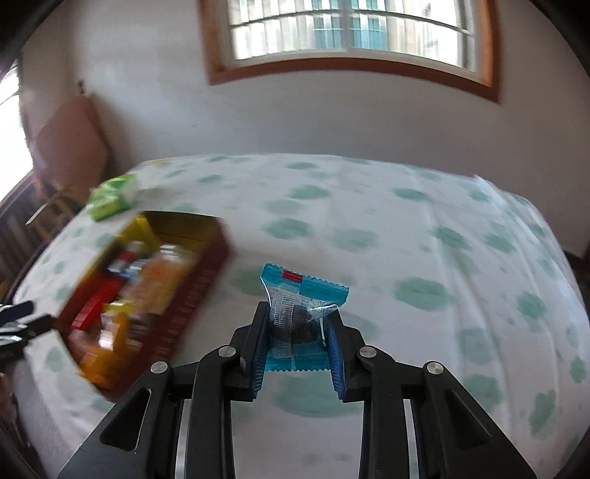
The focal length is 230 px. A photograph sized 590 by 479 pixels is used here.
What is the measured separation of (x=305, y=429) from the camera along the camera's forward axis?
13.7 cm

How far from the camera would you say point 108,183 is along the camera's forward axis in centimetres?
39.6

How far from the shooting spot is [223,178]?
0.45 meters

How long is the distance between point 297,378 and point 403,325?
0.11 meters

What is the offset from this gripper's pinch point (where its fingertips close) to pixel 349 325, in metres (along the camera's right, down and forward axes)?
(0.050, 0.035, 0.074)

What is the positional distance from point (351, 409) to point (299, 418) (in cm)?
4.3

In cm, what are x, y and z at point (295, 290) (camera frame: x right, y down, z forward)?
(0.0, 1.9, 10.8)

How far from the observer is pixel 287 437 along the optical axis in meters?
0.13

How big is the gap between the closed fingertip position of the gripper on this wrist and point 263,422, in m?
0.11

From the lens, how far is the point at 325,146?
1085 mm

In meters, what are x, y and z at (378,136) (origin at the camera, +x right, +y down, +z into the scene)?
(0.403, -0.552, 0.957)

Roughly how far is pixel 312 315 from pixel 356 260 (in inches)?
6.64

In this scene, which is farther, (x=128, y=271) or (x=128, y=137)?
(x=128, y=137)

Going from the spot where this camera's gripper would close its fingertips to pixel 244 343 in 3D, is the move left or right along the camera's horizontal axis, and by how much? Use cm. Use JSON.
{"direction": "left", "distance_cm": 2.2}

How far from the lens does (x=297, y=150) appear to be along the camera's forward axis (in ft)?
3.77

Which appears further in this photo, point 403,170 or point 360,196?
point 403,170

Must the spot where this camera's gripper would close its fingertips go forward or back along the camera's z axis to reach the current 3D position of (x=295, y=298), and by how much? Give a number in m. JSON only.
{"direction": "back", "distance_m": 0.022}

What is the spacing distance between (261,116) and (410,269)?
3.798ft

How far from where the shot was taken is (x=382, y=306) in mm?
213

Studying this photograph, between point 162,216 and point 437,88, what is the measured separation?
1.15 metres

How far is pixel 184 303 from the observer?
0.653ft

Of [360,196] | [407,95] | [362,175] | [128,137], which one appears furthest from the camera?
[128,137]

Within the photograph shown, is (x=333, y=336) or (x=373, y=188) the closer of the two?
(x=333, y=336)

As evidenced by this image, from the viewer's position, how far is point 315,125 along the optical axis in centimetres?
102.6

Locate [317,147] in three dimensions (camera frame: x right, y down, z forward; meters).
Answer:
(0.115, -0.534, 1.103)

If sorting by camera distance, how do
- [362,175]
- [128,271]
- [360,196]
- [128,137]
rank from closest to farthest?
[128,271]
[360,196]
[362,175]
[128,137]

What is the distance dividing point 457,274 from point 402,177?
0.25m
